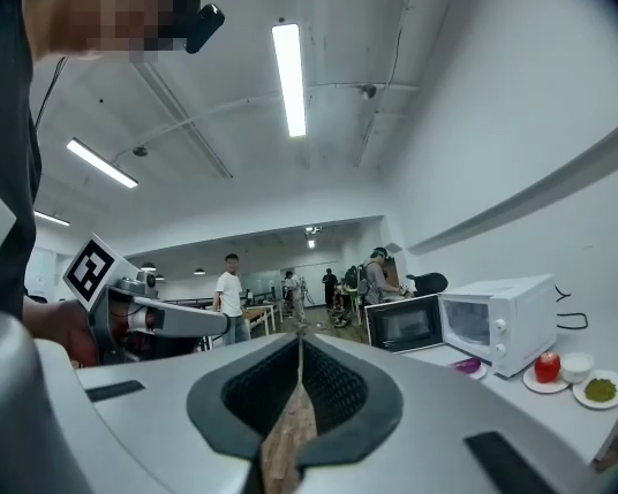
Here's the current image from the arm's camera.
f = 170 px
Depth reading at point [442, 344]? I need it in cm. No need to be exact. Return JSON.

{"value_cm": 65}

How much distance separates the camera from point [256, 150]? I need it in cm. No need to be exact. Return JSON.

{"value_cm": 276}

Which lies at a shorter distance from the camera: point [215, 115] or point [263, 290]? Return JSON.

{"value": "point [215, 115]"}

